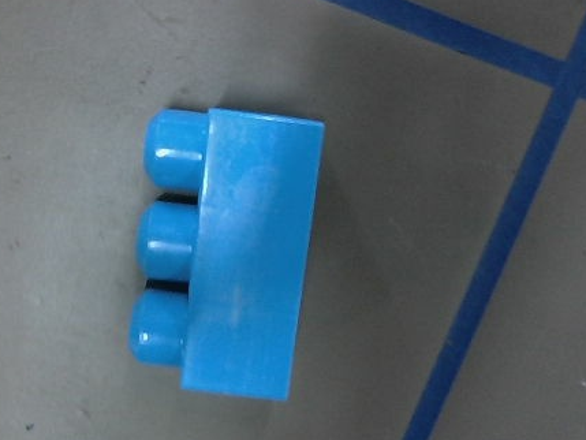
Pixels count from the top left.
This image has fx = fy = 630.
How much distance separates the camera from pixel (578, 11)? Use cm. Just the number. 23.4
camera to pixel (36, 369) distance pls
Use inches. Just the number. 9.5
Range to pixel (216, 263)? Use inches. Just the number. 8.2
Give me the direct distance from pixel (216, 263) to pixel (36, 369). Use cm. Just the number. 9.2
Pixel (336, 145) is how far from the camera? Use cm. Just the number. 23.6
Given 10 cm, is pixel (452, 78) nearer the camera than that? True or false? False
